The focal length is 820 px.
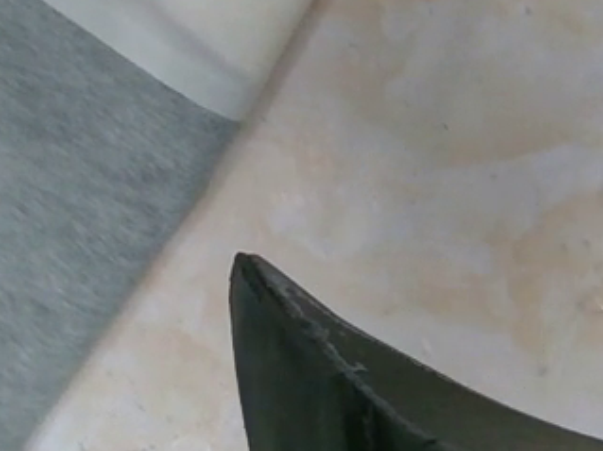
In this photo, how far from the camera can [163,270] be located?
23.3 centimetres

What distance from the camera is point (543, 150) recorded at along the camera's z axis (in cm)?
19.7

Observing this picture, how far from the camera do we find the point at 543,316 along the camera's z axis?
0.691ft

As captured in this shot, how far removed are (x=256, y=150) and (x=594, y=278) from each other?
0.08m

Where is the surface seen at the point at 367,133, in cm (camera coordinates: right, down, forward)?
(1.5, -2.2, 20.4)

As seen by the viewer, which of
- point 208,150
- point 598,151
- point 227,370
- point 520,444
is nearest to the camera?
point 520,444

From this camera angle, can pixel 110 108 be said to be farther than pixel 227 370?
No

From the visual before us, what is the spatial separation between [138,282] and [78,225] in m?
0.02

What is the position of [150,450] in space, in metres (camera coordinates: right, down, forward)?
(-0.048, 0.070, 0.258)

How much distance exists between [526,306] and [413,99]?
0.06 meters

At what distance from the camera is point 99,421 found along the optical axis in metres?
0.26

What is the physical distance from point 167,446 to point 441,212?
113 mm

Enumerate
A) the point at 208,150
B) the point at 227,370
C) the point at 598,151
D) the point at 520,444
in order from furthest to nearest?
the point at 227,370 > the point at 208,150 > the point at 598,151 > the point at 520,444

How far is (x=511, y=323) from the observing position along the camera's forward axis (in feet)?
0.70

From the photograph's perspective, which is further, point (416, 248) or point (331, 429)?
point (416, 248)

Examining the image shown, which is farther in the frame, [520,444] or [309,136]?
[309,136]

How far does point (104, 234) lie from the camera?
0.23 metres

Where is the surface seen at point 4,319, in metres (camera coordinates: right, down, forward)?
(-0.095, 0.031, 0.254)

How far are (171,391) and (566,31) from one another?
144 millimetres

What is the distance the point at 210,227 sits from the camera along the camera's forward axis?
22.4 cm

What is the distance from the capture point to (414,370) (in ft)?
0.33

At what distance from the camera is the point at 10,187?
0.23 metres

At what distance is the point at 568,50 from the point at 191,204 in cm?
9.7
